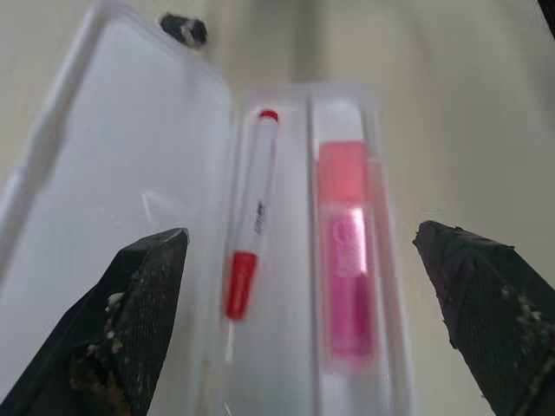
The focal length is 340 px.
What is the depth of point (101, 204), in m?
0.144
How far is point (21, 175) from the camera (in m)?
0.123
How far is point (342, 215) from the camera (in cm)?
18.4
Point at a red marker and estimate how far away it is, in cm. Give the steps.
Pixel: (261, 166)
Edge pixels: (242, 213), (266, 217)
Apparent size = sqrt((266 - 242)**2 + (217 - 213)**2) = 24 px
Physical size ~ 1.4 cm
Distance from the camera = focal length * physical size / apparent size = 340 * 1.4 / 24 = 19.8 cm
